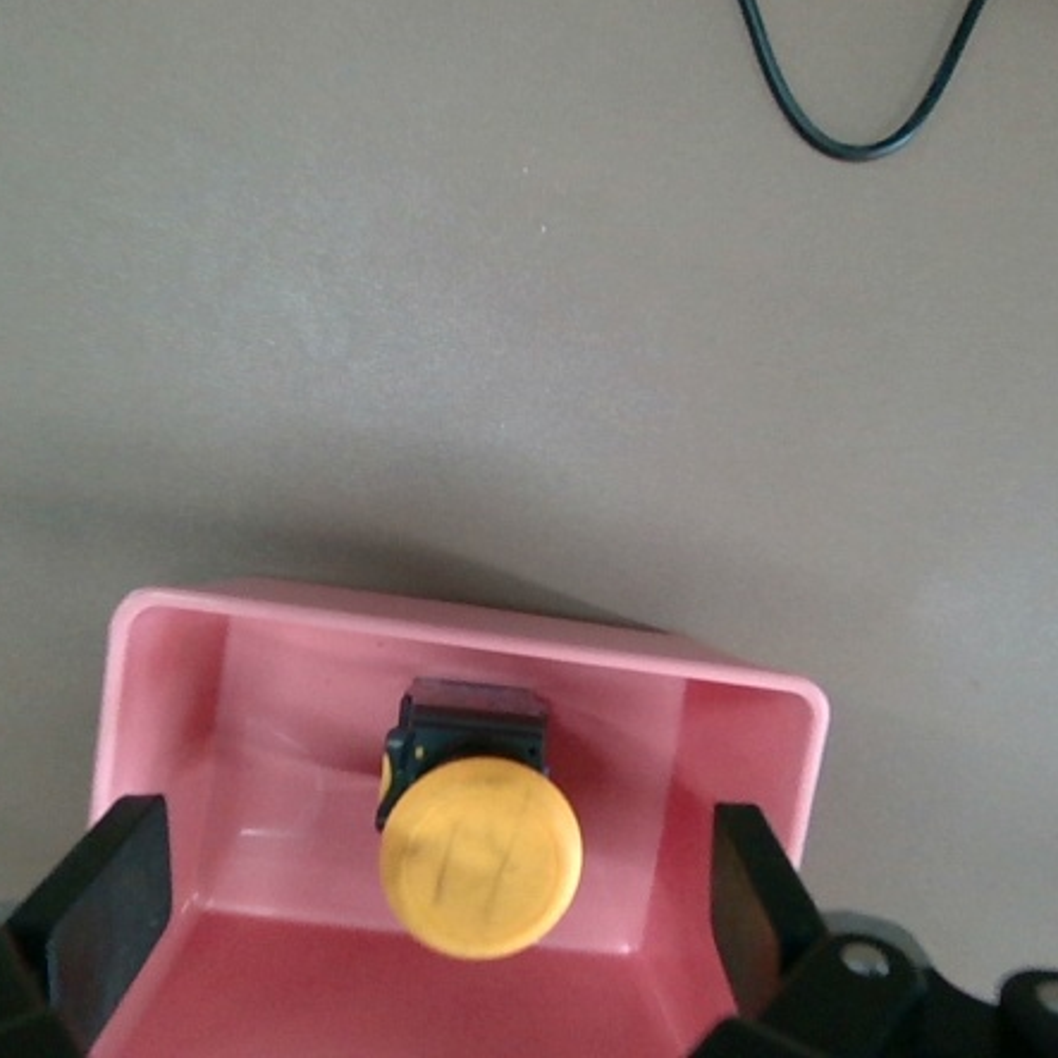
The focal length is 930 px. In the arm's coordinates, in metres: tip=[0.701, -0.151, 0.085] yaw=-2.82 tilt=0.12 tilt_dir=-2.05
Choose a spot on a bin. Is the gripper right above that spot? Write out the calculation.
Bin: pixel (457, 624)
Spot straight below the gripper: (447, 803)
Offset right in the image ≈ 0.004 m
Offset up in the image ≈ 0.028 m
Image right, in the arm's axes = (cos(yaw), sin(yaw)) = (cos(-2.82), sin(-2.82)) = (-0.949, -0.316)
Image up, in the arm's axes = (-sin(yaw), cos(yaw)) = (0.316, -0.949)
Move = offset right × image right + offset up × image up = 0.004 × (-0.949, -0.316) + 0.028 × (0.316, -0.949) = (0.005, -0.028) m
New position = tip + move = (0.701, -0.151) + (0.005, -0.028) = (0.706, -0.179) m
Distance to move = √(0.005² + (-0.028)²) = 0.028 m
Lined up (within 0.02 m)? 0.028 ≥ 0.02, so no
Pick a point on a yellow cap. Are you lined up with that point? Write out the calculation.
Yellow cap: pixel (481, 860)
Spot straight below the gripper: (447, 803)
Offset right in the image ≈ 0.007 m
Offset up in the image ≈ -0.012 m
Image right, in the arm's axes = (cos(yaw), sin(yaw)) = (cos(-2.82), sin(-2.82)) = (-0.949, -0.316)
Image up, in the arm's axes = (-sin(yaw), cos(yaw)) = (0.316, -0.949)
Move = offset right × image right + offset up × image up = 0.007 × (-0.949, -0.316) + (-0.012) × (0.316, -0.949) = (-0.010, 0.009) m
New position = tip + move = (0.701, -0.151) + (-0.010, 0.009) = (0.691, -0.142) m
Distance to move = √((-0.010)² + 0.009²) = 0.013 m
Lined up (within 0.02 m)? 0.013 < 0.02, so yes
